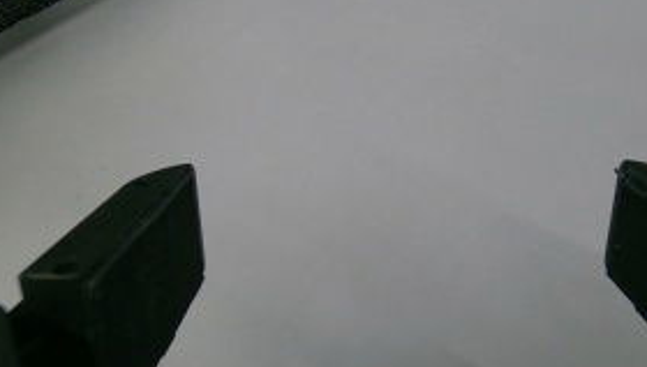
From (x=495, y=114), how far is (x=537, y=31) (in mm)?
62

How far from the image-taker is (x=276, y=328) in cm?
14.6

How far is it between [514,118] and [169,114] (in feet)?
0.452

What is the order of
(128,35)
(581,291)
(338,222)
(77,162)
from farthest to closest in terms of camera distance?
(128,35), (77,162), (338,222), (581,291)

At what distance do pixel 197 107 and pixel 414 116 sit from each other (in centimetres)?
8.9

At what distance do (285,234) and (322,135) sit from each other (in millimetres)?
45

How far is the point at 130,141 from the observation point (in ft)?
0.659

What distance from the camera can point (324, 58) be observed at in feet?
0.729

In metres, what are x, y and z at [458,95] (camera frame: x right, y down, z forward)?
(0.055, -0.036, 0.199)

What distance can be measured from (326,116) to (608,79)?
11.8 cm

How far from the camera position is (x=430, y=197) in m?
0.169

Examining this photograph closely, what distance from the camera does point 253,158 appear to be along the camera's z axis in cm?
18.8

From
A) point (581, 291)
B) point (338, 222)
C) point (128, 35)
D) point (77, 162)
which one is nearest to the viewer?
point (581, 291)

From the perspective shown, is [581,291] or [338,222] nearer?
[581,291]

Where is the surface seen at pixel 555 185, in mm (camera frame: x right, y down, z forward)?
(80, 1, 167)

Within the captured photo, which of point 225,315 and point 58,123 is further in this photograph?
point 58,123

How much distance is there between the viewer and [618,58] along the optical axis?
20.5cm

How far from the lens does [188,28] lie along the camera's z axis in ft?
0.814

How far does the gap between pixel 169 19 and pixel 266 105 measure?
0.089 metres

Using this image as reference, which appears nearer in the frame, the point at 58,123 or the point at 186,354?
the point at 186,354

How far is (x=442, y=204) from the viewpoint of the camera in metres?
0.167

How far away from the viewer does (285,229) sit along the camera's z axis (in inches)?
6.56

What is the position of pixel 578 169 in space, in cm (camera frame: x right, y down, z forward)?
(9.0, -0.5, 17.0)
